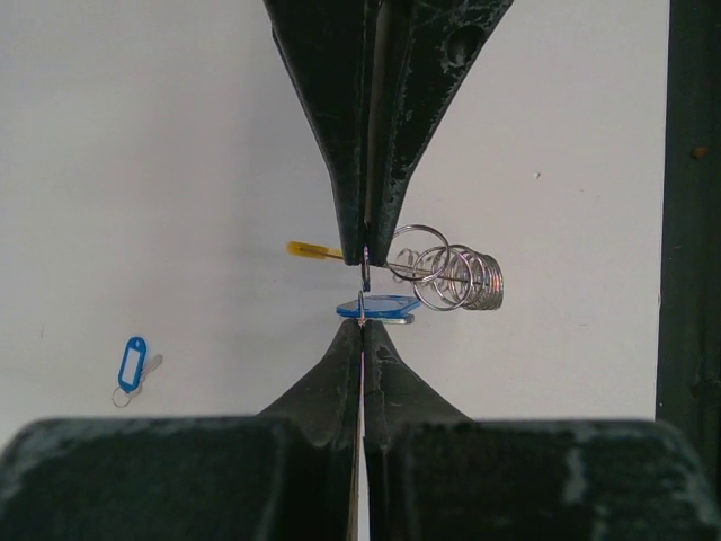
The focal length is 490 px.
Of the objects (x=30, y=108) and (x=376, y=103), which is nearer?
(x=376, y=103)

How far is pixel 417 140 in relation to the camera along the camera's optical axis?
114 mm

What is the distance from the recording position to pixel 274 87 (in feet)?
1.249

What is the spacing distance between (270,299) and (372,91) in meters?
0.285

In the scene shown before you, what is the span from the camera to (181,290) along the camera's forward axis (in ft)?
1.343

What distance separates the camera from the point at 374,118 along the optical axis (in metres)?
0.111

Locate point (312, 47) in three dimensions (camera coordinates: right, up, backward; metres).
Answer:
(-0.009, 0.043, -0.094)

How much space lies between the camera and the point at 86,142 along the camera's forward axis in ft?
1.512

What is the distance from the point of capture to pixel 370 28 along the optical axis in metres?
0.092

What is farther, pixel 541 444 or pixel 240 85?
pixel 240 85

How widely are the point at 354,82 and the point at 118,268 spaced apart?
403mm

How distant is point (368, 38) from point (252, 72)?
32.8 cm

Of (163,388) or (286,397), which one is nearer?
(286,397)

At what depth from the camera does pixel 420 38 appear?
0.307ft

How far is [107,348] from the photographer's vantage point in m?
0.441

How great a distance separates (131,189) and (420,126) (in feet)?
1.295

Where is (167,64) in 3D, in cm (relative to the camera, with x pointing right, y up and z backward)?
(-16.8, 17.9, -42.5)

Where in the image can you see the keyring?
[452,276]
